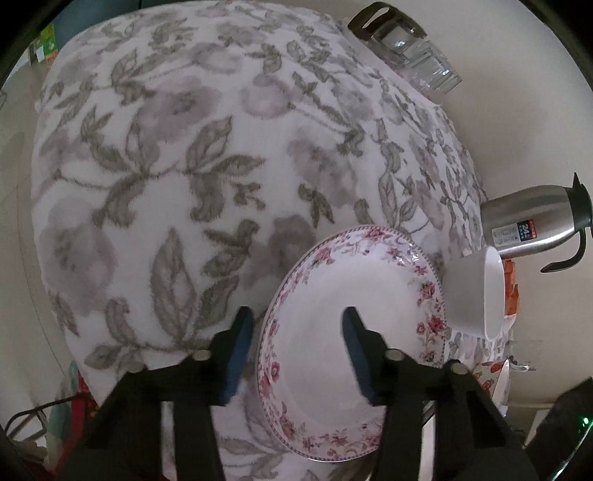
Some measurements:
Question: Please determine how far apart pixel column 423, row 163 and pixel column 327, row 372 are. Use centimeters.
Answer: 27.3 cm

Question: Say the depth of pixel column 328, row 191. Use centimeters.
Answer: 17.2 cm

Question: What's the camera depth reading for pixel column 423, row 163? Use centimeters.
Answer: 25.1 cm

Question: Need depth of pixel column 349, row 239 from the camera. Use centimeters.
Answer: 14.7 cm

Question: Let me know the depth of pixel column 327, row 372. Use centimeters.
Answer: 14.9 cm

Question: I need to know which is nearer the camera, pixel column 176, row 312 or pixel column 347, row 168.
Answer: pixel column 176, row 312

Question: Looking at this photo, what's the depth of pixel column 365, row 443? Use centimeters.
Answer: 13.0 cm

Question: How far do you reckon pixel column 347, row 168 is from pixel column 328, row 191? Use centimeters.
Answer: 3.5 cm

